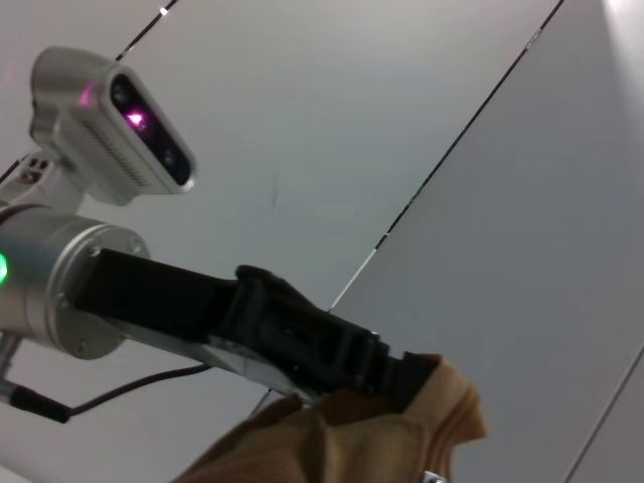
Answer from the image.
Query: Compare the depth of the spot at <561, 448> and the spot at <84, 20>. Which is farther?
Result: spot at <84, 20>
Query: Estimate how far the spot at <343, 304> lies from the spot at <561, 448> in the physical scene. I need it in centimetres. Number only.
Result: 31.6
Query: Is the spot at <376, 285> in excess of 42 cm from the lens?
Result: Yes.
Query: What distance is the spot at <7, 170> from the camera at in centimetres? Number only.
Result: 65.1
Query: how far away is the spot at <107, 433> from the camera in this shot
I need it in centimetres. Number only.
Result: 65.6
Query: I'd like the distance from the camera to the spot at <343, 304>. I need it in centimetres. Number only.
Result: 75.8
